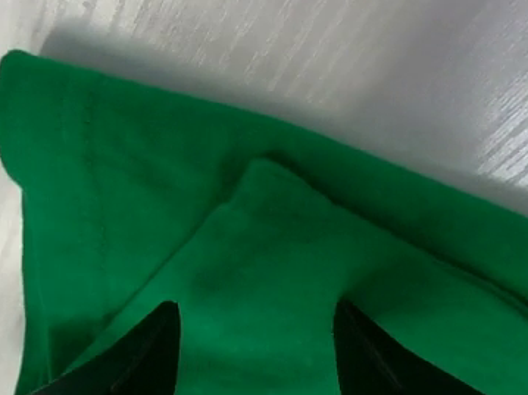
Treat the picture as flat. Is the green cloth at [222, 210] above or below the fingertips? The green cloth at [222, 210] appears above the fingertips in the picture.
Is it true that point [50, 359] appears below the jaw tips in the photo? Yes.
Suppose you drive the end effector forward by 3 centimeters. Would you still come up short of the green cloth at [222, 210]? No.
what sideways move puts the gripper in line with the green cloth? About 0.7 centimeters left, I think.
